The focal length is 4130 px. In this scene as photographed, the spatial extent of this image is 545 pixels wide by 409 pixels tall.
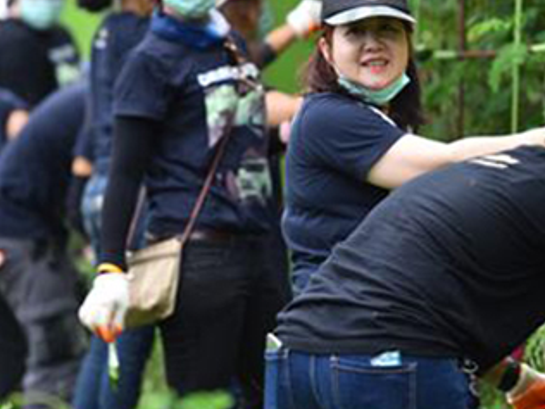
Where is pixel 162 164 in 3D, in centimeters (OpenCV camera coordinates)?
(-30, -11, 1118)

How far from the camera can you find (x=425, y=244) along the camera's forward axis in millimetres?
8098

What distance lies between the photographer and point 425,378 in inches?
320

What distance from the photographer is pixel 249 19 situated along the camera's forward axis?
44.9 feet

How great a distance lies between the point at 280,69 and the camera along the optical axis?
15857 millimetres

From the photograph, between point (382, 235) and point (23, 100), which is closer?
point (382, 235)

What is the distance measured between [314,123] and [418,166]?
13.8 inches

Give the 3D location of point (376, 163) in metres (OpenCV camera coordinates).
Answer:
(0.23, -0.09, 9.05)

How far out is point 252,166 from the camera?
1125cm

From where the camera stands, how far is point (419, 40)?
13500mm

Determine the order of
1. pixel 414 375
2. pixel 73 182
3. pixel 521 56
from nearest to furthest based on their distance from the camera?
pixel 414 375 → pixel 521 56 → pixel 73 182

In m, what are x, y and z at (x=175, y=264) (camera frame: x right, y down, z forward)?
(-0.26, 0.16, 11.03)

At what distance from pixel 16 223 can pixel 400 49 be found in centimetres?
571

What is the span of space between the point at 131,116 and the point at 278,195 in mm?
2432

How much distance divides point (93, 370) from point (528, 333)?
199 inches

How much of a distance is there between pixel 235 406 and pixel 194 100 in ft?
3.75

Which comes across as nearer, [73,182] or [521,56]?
[521,56]

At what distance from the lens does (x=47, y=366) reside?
14789 mm

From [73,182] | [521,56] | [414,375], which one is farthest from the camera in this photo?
[73,182]

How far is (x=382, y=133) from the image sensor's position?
9.06 metres

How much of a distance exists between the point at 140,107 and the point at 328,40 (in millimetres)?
1580

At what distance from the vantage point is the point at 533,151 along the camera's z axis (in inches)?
326
